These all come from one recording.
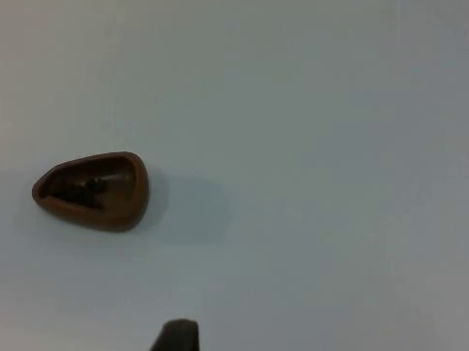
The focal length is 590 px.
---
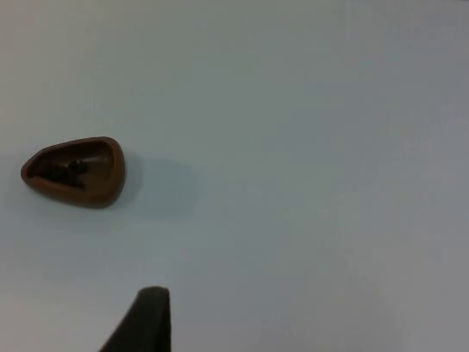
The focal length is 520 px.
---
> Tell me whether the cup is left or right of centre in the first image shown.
Left.
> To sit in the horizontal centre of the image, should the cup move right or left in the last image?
Right.
